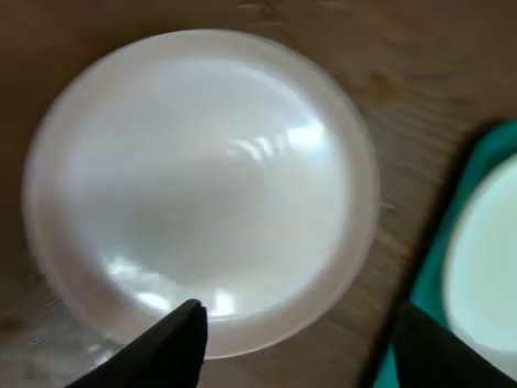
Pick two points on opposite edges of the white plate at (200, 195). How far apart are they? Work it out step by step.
Real size ≈ 21.6 cm
Edge pixels: (27, 161), (375, 221)
Apparent size = sqrt((375 - 27)^2 + (221 - 161)^2) = 353 px
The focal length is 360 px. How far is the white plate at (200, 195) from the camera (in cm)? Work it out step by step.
Distance from the camera = focal length * real size / apparent size = 360 * 21.6 / 353 = 22.0 cm
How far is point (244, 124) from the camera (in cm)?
21.8
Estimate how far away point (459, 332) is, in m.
0.264
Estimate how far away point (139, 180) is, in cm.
20.9
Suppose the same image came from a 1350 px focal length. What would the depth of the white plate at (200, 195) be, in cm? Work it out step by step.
Distance from the camera = focal length * real size / apparent size = 1350 * 21.6 / 353 = 82.6 cm
